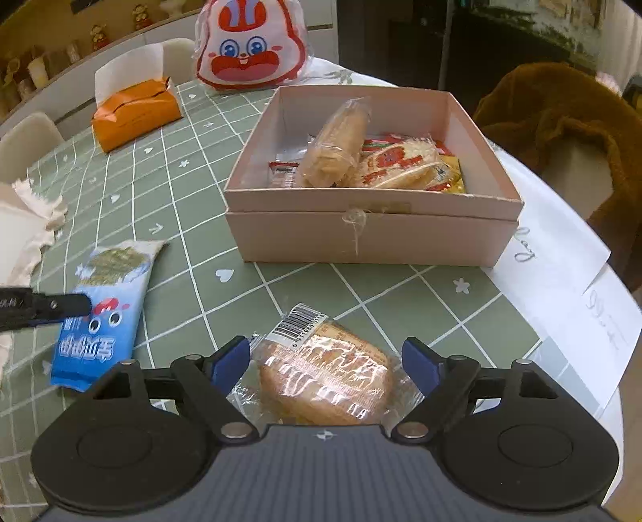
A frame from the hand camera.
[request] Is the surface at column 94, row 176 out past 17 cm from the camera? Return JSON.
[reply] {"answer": true}
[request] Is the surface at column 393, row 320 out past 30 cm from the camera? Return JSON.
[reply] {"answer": false}
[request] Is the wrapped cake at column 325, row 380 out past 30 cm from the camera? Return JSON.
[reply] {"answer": false}
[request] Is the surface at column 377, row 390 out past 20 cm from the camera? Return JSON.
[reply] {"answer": false}
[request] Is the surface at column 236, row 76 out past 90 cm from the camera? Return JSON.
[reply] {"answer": false}
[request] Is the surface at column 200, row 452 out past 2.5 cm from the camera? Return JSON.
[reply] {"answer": true}
